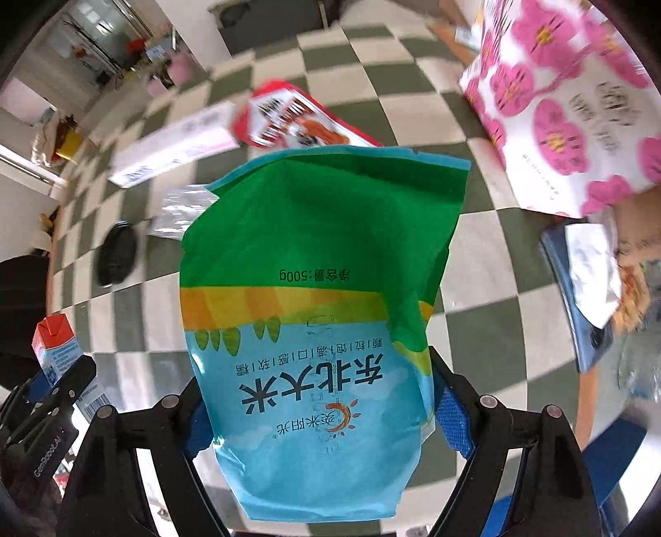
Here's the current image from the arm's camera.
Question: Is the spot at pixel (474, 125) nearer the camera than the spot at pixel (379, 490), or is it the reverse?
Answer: spot at pixel (379, 490)

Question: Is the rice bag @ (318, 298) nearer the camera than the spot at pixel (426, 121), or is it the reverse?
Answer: rice bag @ (318, 298)

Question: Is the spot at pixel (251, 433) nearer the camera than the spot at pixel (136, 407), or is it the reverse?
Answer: spot at pixel (251, 433)

